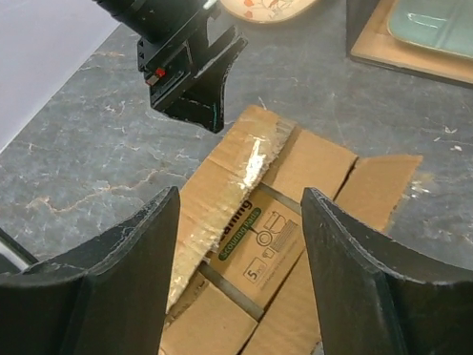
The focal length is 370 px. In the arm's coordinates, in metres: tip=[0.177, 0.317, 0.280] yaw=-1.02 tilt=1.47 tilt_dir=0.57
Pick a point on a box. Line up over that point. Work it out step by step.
Box: pixel (243, 309)
Where the gripper would land: (297, 288)
Gap right in the image ≈ -0.041 m
Gap up in the image ≈ -0.013 m
Image right, in the arm's axes = (cos(yaw), sin(yaw)) = (cos(-1.02), sin(-1.02)) = (0.523, -0.852)
Image up, in the arm's axes = (-sin(yaw), cos(yaw)) = (0.852, 0.523)
Move = gap right · image right + gap up · image up = -0.041 · (0.523, -0.852) + (-0.013) · (0.852, 0.523) = (-0.033, 0.028) m
Target = tip + move = (0.177, 0.317) + (-0.033, 0.028) = (0.144, 0.345) m
Distance to move = √((-0.033)² + 0.028²) = 0.043 m
Lined up before moving (within 0.02 m)? 0.043 ≥ 0.02, so no
